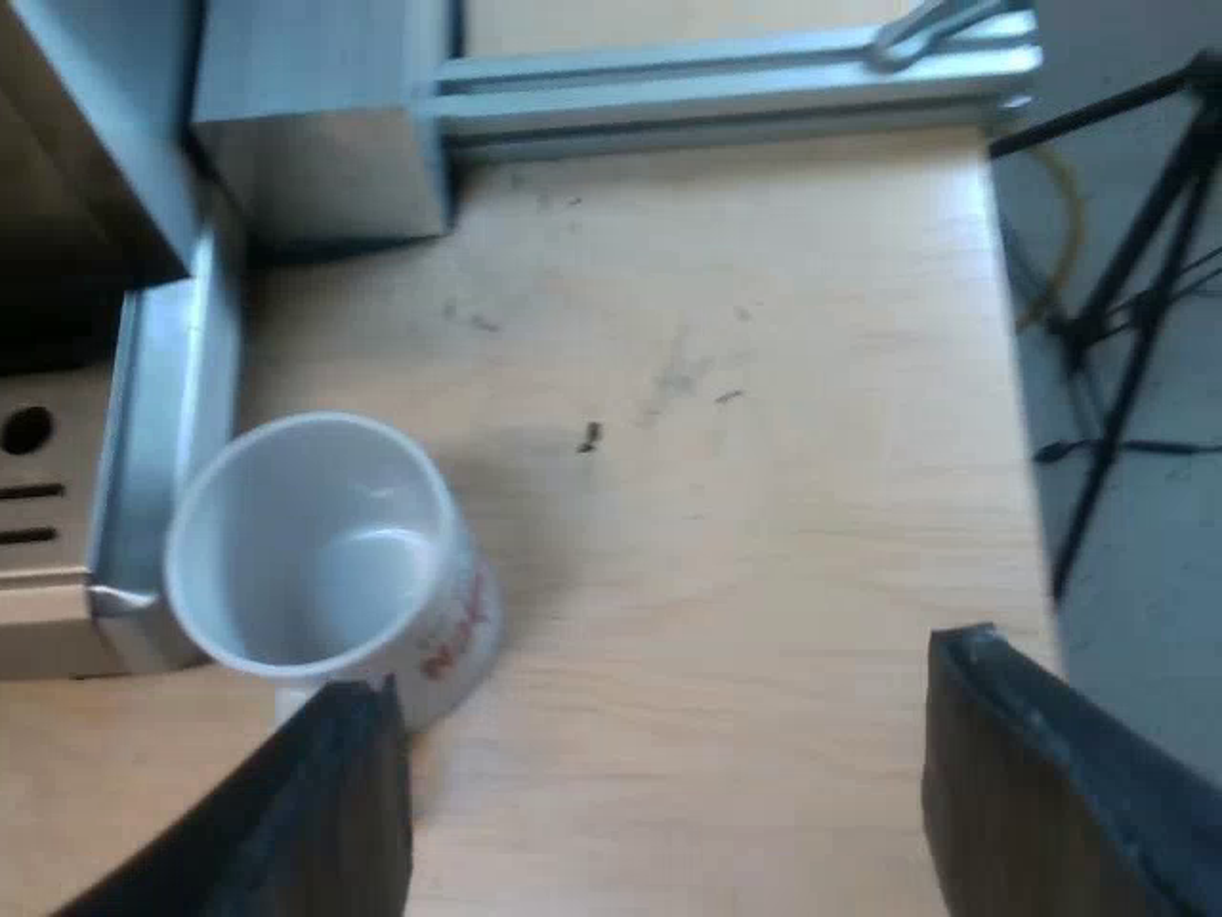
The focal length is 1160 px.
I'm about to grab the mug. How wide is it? 8.0 cm
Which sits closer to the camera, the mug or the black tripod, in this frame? the mug
